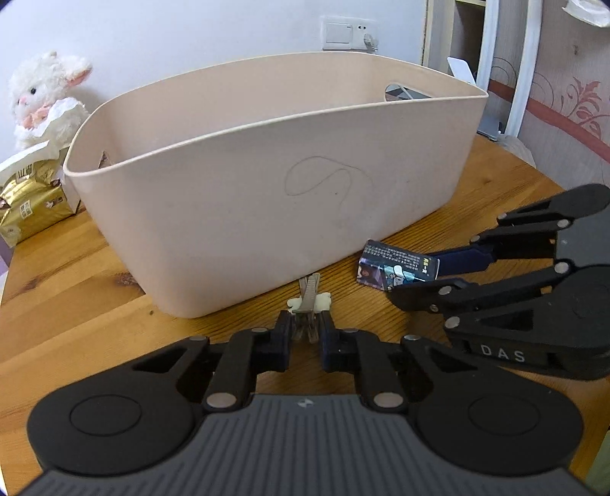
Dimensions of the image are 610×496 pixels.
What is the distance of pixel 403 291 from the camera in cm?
16.0

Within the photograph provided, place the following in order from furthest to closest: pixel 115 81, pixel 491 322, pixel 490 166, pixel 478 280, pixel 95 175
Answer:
pixel 115 81
pixel 490 166
pixel 478 280
pixel 491 322
pixel 95 175

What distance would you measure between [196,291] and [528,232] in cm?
18.4

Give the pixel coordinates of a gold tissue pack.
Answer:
(31, 198)

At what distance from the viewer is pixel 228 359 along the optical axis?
78 millimetres

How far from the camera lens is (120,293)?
184 mm

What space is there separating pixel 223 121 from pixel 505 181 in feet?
1.132

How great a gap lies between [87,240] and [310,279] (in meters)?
0.233

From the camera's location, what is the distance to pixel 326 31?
20.05 inches

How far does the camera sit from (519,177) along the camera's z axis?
306 millimetres

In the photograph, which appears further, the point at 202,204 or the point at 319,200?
the point at 319,200

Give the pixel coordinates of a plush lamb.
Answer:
(42,95)

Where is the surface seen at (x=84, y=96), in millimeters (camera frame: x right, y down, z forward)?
(-395, -271, 333)

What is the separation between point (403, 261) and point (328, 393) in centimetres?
8.8

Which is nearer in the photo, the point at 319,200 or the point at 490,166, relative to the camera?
the point at 319,200

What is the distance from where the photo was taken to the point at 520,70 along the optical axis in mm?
465

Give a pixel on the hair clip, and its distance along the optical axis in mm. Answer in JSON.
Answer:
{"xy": [310, 298], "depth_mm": 158}

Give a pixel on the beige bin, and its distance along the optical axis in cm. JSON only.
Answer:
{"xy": [267, 183], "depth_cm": 11.1}

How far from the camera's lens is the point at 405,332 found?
0.162 meters

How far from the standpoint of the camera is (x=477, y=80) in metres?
0.622

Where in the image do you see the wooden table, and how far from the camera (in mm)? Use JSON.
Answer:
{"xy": [76, 290], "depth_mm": 184}

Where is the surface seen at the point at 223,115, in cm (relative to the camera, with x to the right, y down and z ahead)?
(-8.4, -13.6, 26.0)
